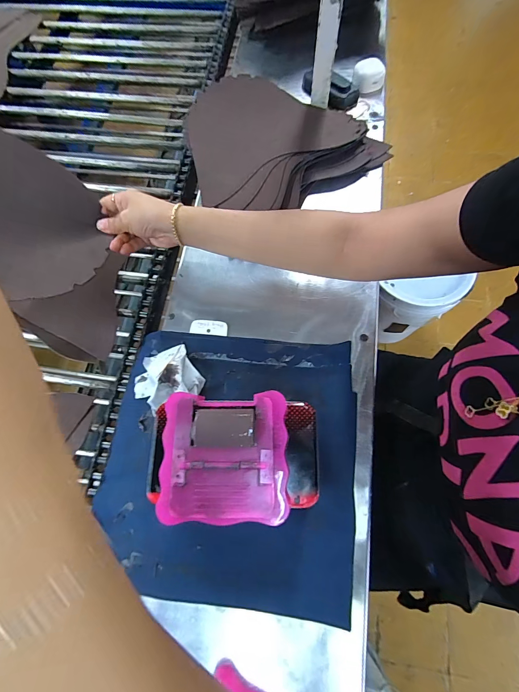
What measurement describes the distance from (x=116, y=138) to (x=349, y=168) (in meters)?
0.434

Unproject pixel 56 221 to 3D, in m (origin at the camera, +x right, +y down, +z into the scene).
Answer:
(-0.267, -0.164, 0.418)

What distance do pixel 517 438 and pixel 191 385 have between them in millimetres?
318

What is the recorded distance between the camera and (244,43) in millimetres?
633

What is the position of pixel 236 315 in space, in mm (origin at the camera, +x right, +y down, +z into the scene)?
(-33, -43, 452)

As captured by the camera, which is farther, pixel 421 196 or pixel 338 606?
pixel 421 196

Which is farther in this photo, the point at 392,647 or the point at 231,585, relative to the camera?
the point at 392,647

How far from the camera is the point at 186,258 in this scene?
1.608 ft

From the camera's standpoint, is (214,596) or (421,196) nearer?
(214,596)

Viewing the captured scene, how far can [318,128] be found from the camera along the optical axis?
1.728ft

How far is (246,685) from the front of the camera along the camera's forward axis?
1.069ft

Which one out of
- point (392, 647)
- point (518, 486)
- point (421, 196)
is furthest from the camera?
point (421, 196)

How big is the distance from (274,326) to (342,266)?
12.3cm

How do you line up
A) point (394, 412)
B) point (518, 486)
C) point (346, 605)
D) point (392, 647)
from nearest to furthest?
point (518, 486), point (346, 605), point (394, 412), point (392, 647)

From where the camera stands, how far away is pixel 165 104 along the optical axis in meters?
0.614

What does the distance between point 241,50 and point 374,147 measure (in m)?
0.356

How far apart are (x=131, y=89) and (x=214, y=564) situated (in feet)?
2.745

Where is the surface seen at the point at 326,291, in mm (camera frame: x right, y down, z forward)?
(97, -80, 463)

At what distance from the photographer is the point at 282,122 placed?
0.529 meters

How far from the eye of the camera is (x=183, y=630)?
1.114 ft

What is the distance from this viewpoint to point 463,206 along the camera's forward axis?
0.835ft

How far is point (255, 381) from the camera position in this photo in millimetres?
419

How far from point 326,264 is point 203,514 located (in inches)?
11.70
